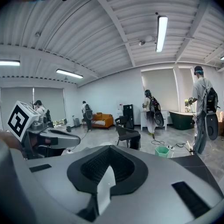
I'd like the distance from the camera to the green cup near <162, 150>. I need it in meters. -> 0.28 m
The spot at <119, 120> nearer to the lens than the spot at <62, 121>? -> yes
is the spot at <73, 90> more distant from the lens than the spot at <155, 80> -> yes
